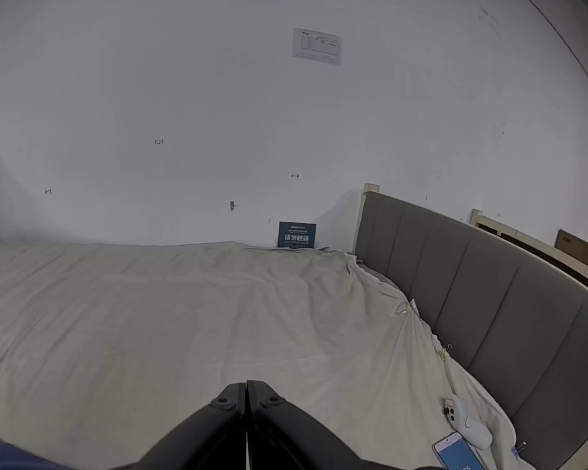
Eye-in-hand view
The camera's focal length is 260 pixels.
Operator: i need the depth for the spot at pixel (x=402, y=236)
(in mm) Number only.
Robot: 832
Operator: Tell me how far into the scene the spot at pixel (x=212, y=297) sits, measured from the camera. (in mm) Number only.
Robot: 669
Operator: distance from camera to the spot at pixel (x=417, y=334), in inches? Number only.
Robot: 22.7
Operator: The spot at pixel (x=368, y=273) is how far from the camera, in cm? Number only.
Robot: 90.8
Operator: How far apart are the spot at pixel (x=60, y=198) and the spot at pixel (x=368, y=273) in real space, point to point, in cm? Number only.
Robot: 145.8
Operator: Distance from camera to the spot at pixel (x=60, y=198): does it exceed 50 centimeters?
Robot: yep
